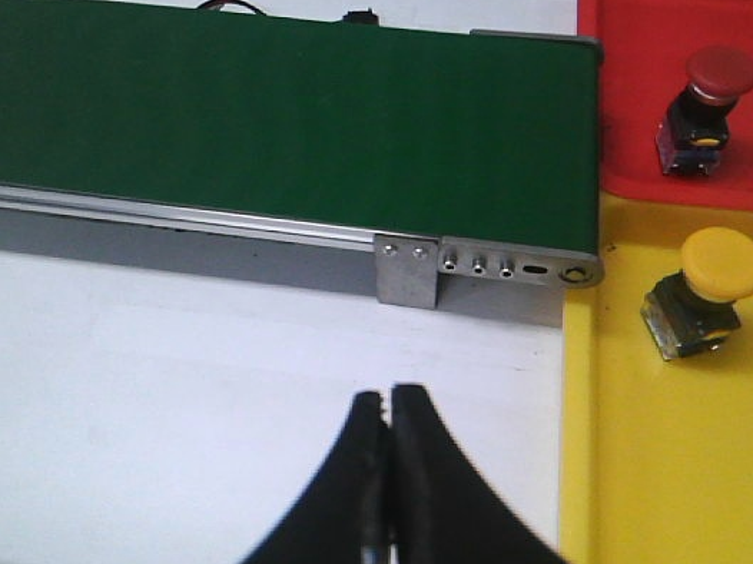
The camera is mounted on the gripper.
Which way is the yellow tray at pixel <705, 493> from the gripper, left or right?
Hmm, right.
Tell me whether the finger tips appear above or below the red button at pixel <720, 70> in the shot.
The finger tips appear below the red button at pixel <720, 70> in the shot.
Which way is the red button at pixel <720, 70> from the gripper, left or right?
Hmm, right.
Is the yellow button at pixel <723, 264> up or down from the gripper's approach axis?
You'd move down.
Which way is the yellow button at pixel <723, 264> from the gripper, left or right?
Hmm, right.
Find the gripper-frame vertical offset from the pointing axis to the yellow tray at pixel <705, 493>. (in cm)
It's 15.7 cm down.
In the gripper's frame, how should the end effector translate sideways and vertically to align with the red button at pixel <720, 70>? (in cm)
Go 17.9 cm right and 2.7 cm up.
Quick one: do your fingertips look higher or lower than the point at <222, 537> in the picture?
In the picture, the fingertips appear higher than the point at <222, 537>.
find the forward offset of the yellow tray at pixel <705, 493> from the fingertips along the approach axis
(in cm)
Looks like 18.2 cm.
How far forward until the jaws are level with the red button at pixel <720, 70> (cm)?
30.1 cm or so.
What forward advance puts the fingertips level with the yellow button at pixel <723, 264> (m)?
Still 0.203 m.
